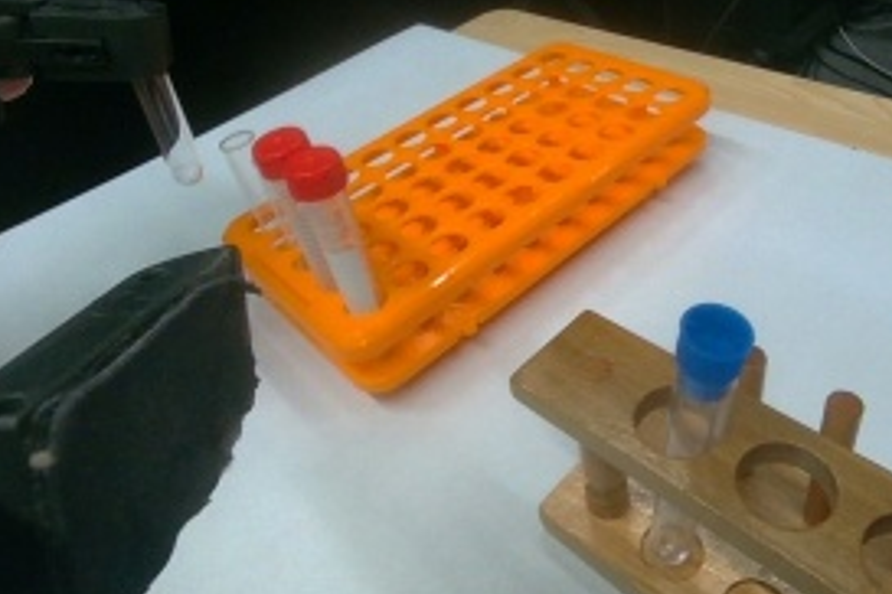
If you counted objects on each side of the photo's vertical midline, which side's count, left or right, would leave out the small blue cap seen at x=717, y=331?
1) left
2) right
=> 1
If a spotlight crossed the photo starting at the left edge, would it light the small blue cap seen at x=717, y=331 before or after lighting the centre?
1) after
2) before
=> 1
